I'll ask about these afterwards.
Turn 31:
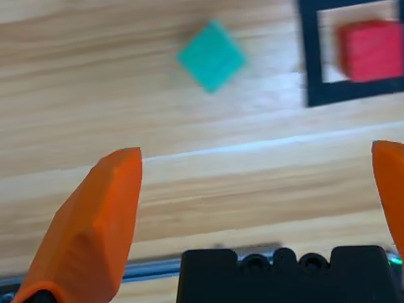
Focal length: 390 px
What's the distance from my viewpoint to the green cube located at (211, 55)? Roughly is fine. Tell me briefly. Around 29 cm.
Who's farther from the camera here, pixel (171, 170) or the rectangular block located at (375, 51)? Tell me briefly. Looks like pixel (171, 170).
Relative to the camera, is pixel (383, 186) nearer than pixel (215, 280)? No
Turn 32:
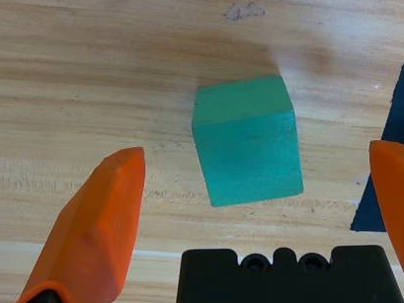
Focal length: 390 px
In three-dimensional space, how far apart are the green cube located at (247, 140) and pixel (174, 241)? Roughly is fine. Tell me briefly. 11 cm
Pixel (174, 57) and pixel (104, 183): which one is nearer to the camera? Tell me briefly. Going with pixel (104, 183).
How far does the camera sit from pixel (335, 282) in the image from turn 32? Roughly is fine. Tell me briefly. Maybe 7 cm.
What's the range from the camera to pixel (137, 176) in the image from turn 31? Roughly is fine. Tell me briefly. 13 cm from the camera.
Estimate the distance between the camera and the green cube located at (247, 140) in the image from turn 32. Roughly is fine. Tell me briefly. Roughly 15 cm from the viewpoint.
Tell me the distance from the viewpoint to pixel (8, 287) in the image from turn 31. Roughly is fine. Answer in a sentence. It's roughly 42 cm from the lens.
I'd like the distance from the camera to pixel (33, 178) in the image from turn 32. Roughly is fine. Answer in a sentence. I'd say 22 cm.
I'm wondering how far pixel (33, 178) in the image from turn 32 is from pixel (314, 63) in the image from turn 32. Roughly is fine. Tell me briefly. About 16 cm, straight-line.
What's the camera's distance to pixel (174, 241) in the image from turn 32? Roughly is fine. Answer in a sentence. Its depth is about 24 cm.
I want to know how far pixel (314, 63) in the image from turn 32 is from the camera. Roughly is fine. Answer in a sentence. The depth is 17 cm.
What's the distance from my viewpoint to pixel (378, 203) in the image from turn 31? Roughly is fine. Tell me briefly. 38 cm, roughly.
